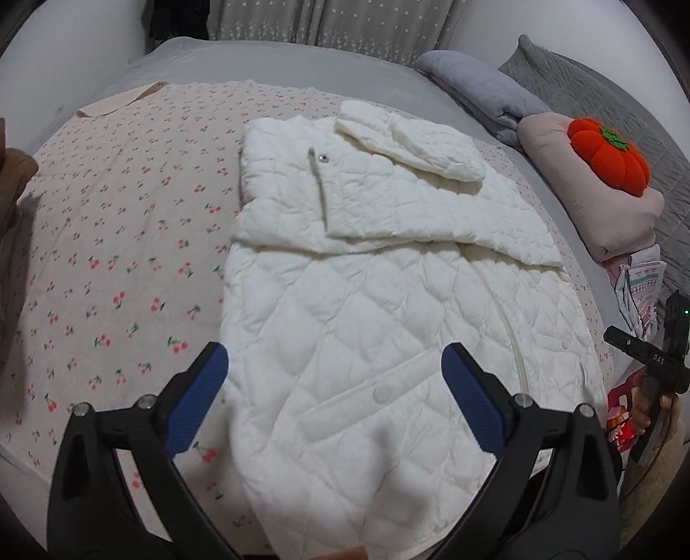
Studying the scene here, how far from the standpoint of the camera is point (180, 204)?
0.251 meters

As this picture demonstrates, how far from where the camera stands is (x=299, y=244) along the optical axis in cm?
22.7

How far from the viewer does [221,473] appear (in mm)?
133

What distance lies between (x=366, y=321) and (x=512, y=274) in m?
0.215

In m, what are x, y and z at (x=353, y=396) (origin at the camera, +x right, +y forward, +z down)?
(0.014, 0.173, 0.087)

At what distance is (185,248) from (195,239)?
0.014m

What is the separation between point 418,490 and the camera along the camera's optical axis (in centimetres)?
13.2

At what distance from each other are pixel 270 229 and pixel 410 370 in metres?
0.163

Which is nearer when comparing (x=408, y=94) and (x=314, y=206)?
(x=314, y=206)

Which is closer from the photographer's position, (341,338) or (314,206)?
(341,338)

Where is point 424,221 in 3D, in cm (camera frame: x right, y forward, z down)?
(9.3, 26.0, -5.4)

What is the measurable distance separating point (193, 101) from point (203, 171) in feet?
0.892

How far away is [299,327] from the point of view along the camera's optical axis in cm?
19.4

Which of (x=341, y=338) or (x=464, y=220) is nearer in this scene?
(x=341, y=338)

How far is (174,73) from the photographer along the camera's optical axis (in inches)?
19.65

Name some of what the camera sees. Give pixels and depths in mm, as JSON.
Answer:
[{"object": "white quilted coat", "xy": [345, 301], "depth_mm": 215}, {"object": "grey bed", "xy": [400, 92], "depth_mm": 707}, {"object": "cherry-print sheet", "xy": [120, 241], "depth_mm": 207}]

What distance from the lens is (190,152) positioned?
301mm

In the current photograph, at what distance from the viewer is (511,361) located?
0.631 ft
